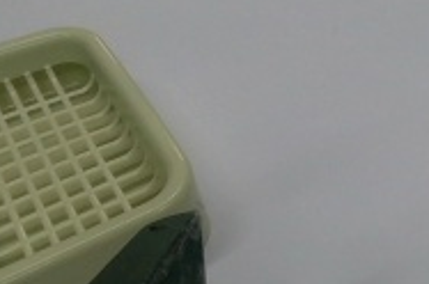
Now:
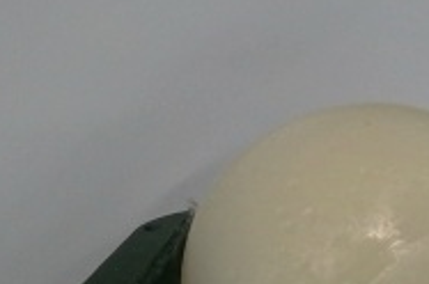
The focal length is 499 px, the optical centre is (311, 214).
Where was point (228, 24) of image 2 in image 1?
out of view
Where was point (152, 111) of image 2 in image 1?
out of view
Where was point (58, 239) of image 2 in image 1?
out of view
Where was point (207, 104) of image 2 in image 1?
out of view
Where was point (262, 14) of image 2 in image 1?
out of view
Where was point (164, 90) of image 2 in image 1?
out of view
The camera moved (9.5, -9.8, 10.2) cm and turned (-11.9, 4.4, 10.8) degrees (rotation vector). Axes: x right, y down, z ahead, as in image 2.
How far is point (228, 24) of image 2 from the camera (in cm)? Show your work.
Same point in image 1: out of view, so can't triangulate
Estimated depth ≈ 14.8 cm
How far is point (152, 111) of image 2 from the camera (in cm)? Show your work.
Same point in image 1: out of view, so can't triangulate
Estimated depth ≈ 13.4 cm
